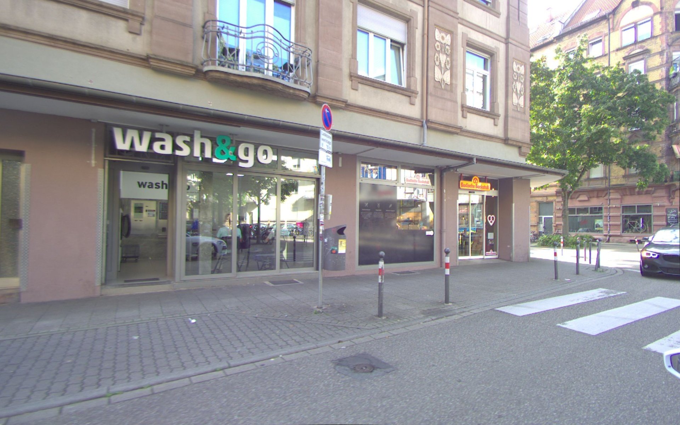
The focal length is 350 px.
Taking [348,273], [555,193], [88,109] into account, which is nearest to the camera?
[88,109]

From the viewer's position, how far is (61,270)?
230 inches

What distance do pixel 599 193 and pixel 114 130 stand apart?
3525 centimetres

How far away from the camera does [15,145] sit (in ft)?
18.3

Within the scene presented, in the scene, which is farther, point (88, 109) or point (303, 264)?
point (303, 264)

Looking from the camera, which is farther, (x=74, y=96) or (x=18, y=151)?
(x=18, y=151)

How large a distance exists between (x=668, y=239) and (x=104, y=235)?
46.8 ft

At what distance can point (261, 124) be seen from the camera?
21.6 feet

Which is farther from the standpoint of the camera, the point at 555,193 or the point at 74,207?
the point at 555,193

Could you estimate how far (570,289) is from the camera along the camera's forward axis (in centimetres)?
728

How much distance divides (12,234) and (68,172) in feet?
4.40

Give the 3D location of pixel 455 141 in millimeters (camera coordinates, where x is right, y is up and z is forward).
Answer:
(3631, 2270, 11233)

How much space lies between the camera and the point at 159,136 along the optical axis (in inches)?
242

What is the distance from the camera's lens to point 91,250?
6.05 meters

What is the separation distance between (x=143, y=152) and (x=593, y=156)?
98.2 feet

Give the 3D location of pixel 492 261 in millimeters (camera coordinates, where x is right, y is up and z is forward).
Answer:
(4963, -1462, 11528)

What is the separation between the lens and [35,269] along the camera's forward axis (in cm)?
568

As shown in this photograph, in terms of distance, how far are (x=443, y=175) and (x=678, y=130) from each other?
86.0ft

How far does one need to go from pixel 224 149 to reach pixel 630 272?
11448 millimetres

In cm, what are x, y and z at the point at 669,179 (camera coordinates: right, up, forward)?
(2388, 248, 2550)

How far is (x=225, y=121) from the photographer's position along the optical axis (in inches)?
255

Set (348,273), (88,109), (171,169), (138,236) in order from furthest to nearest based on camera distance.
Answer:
1. (138,236)
2. (348,273)
3. (171,169)
4. (88,109)

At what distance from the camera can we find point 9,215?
5834mm
